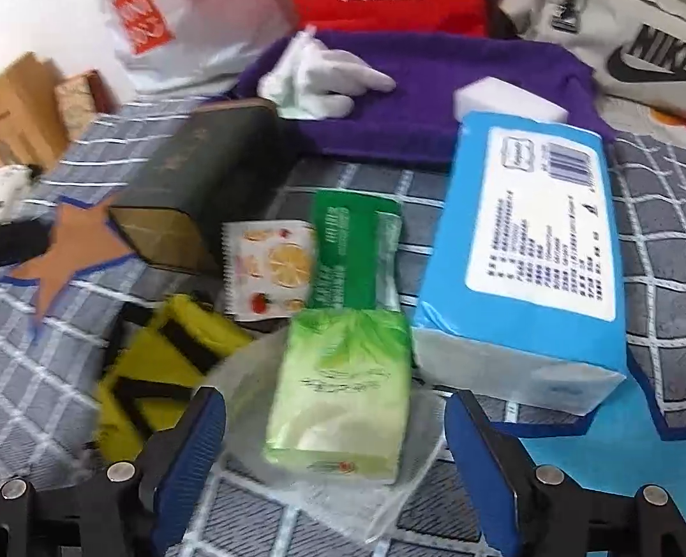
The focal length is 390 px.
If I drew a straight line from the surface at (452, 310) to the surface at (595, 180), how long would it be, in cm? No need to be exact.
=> 11 cm.
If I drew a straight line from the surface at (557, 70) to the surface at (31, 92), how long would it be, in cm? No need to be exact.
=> 103 cm.
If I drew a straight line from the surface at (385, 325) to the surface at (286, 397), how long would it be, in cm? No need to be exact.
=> 5 cm.
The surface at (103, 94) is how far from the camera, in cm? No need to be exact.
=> 71 cm.
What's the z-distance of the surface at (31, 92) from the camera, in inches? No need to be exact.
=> 25 in.
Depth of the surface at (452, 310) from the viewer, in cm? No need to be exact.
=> 14 cm.
